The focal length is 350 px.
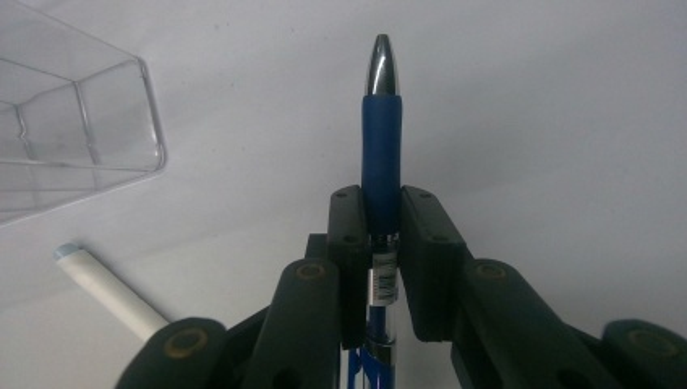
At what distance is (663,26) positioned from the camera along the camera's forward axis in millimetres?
119

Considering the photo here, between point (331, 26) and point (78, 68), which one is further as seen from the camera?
point (78, 68)

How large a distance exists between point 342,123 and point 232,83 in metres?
0.06

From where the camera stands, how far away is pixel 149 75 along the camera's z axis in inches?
6.80

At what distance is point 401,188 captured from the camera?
0.09 metres

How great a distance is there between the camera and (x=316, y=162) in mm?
152

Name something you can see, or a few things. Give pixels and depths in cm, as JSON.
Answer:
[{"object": "blue pen", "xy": [381, 128], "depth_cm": 8.2}]

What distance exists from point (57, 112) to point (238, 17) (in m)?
0.12

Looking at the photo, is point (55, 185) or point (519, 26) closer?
point (519, 26)

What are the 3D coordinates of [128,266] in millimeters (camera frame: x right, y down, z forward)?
(-109, 37, 178)

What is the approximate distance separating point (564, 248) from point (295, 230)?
10.6 centimetres

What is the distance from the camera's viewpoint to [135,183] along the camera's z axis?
176 millimetres

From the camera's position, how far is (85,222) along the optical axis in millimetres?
185

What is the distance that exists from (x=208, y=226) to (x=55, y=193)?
94mm

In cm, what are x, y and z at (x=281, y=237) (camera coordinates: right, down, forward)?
(-2.8, 1.9, 15.7)

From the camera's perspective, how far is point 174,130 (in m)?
0.17

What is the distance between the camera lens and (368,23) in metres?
0.14

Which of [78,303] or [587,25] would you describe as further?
[78,303]
